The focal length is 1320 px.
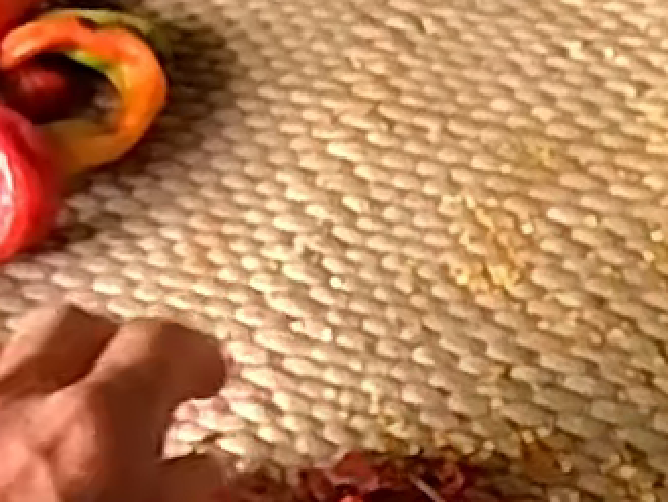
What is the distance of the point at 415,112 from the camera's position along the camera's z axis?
50.8 centimetres

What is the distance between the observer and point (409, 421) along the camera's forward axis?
1.385ft

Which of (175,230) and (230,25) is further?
(230,25)

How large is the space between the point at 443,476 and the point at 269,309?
0.301 feet

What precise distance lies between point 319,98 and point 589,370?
0.158m

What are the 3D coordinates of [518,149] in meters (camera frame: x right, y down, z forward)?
(0.069, -0.038, 0.495)

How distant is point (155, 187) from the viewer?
49.2 centimetres

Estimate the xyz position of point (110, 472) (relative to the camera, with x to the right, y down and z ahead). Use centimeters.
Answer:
(-4.5, 4.4, 26.6)

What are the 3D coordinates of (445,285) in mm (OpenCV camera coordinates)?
(38, 12, 454)

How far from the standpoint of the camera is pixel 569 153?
0.494 meters

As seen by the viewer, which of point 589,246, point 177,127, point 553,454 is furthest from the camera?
point 177,127

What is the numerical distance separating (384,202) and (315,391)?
3.28 inches

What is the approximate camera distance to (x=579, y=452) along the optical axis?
1.359 ft

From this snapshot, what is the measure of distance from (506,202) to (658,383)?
89 mm

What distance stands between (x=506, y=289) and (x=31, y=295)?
0.545ft

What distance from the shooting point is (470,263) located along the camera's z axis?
46.0cm

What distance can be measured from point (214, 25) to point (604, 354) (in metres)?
0.222

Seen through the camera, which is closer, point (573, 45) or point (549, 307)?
point (549, 307)

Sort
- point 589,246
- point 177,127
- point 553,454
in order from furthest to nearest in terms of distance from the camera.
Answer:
1. point 177,127
2. point 589,246
3. point 553,454

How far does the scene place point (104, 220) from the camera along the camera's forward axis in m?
0.483

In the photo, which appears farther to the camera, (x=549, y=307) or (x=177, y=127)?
(x=177, y=127)

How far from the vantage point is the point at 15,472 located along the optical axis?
260mm

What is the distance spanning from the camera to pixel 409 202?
47.8 centimetres
